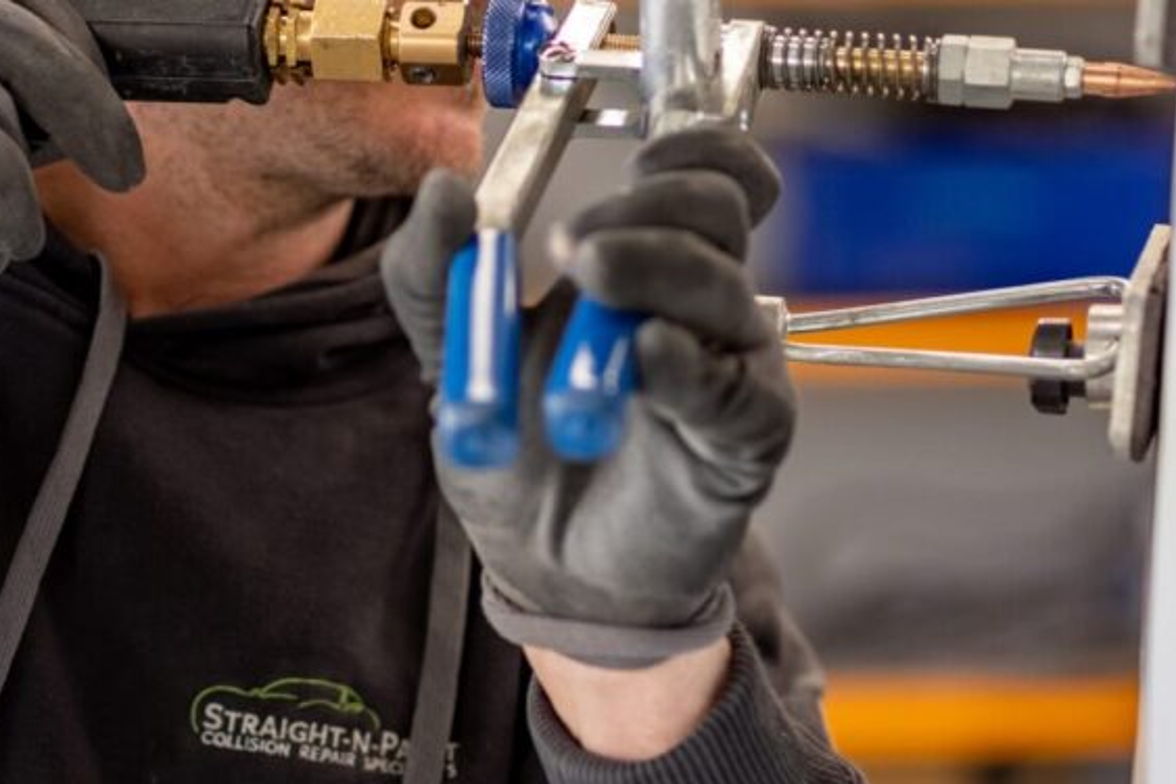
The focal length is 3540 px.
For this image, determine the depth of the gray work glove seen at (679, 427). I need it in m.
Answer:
The gray work glove seen at (679, 427) has a depth from the camera of 0.987 m.
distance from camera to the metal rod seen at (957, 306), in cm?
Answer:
Seen from the camera, the metal rod seen at (957, 306) lies at a depth of 113.0 cm.
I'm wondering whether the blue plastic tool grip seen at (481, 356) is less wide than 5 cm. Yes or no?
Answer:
yes
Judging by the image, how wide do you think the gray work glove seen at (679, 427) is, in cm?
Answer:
The gray work glove seen at (679, 427) measures 10.3 cm across.
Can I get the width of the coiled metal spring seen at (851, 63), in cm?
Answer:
In reality, the coiled metal spring seen at (851, 63) is 2.0 cm wide.
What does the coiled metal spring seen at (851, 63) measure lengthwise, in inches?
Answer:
The longest visible dimension of the coiled metal spring seen at (851, 63) is 2.1 in.
